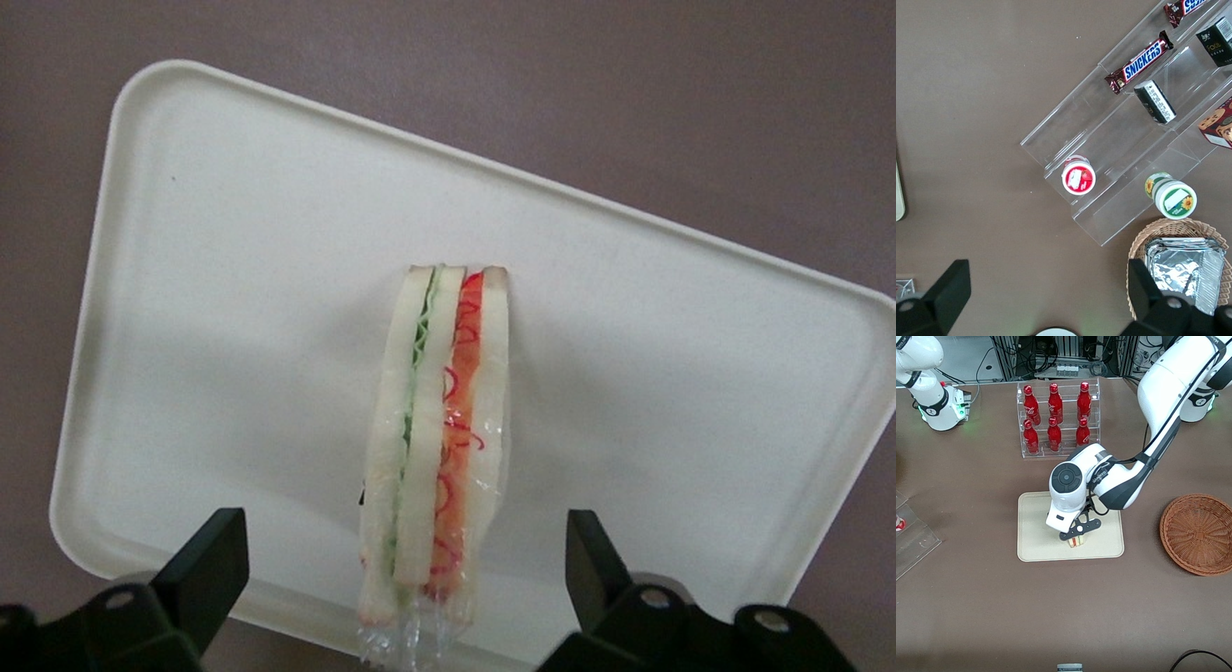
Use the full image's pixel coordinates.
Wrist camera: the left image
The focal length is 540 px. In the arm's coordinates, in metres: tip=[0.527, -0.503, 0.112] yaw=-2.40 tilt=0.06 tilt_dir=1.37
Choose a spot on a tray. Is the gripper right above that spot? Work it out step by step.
Tray: pixel (209, 281)
Where the gripper would land: (417, 492)
Error right in the image ≈ -0.110 m
Error up in the image ≈ 0.062 m
Image right, in the arm's axes = (cos(yaw), sin(yaw)) = (cos(-2.40), sin(-2.40)) = (-0.737, -0.675)
Image up, in the arm's axes = (-sin(yaw), cos(yaw)) = (0.675, -0.737)
Move = error right × image right + error up × image up = -0.110 × (-0.737, -0.675) + 0.062 × (0.675, -0.737) = (0.123, 0.029) m
New position = tip + move = (0.527, -0.503) + (0.123, 0.029) = (0.650, -0.474) m
Distance to move = √(0.123² + 0.029²) = 0.126 m
Lined up (within 0.02 m)? 0.126 ≥ 0.02, so no
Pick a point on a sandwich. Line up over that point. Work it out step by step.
Sandwich: pixel (436, 450)
Where the gripper would land: (417, 492)
Error right in the image ≈ 0.007 m
Error up in the image ≈ 0.012 m
Image right, in the arm's axes = (cos(yaw), sin(yaw)) = (cos(-2.40), sin(-2.40)) = (-0.737, -0.675)
Image up, in the arm's axes = (-sin(yaw), cos(yaw)) = (0.675, -0.737)
Move = error right × image right + error up × image up = 0.007 × (-0.737, -0.675) + 0.012 × (0.675, -0.737) = (0.003, -0.014) m
New position = tip + move = (0.527, -0.503) + (0.003, -0.014) = (0.530, -0.517) m
Distance to move = √(0.003² + (-0.014)²) = 0.014 m
Lined up to begin with (within 0.02 m)? 0.014 < 0.02, so yes
